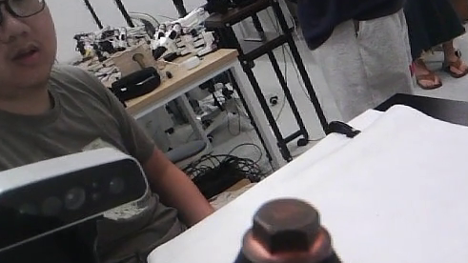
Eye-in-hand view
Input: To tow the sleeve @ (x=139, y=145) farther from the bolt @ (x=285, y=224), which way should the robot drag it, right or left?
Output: left
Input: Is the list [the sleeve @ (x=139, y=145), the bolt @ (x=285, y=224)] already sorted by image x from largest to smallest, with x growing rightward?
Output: no
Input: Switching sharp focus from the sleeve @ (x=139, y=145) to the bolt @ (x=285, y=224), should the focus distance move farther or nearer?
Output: nearer
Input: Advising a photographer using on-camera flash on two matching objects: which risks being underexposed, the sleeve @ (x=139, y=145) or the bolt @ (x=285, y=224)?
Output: the sleeve
